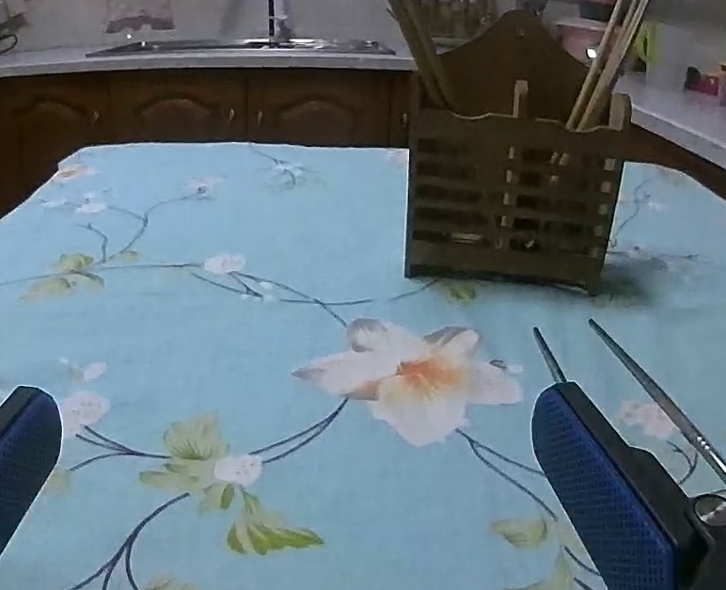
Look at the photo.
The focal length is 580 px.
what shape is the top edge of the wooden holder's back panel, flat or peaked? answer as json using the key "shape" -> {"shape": "peaked"}
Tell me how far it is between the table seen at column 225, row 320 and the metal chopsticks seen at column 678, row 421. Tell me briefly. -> approx 25.9 cm
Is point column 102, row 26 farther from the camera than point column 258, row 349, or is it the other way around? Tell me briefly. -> It would be point column 102, row 26.
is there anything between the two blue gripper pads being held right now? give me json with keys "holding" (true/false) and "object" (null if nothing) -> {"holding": false, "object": null}
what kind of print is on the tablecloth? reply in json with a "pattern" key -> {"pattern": "floral"}
